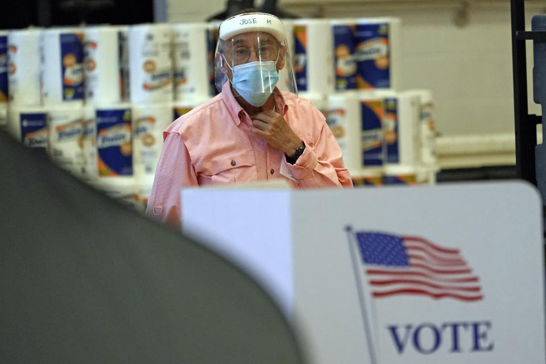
Input: What is the maximum extent of the eyeglasses? Answer in m. Digits only.
Output: 0.13
Input: Is the man more than 0.2 meters wide, edge to edge? Reply YES or NO.
Output: YES
Input: Is the clear plastic face shield seen at column 254, row 58's width under 0.51 meters? Reply YES or NO.
Output: YES
